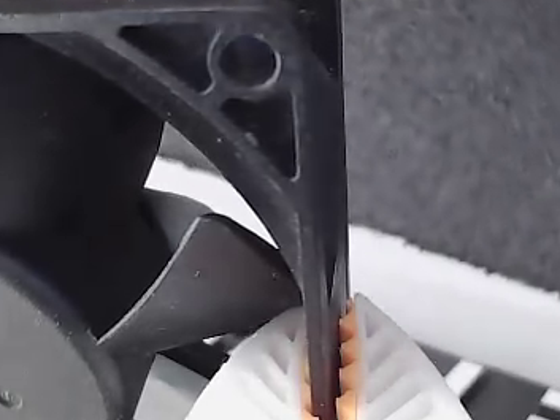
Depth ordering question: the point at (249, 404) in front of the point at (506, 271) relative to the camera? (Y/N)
Y
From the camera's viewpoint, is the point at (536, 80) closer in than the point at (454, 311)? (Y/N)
Y
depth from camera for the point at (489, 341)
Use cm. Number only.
29.5
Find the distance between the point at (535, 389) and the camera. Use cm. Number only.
29.3
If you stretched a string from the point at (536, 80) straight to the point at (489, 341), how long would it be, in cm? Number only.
9.4
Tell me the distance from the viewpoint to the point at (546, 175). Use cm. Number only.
26.3
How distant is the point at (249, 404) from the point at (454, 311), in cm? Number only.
19.3
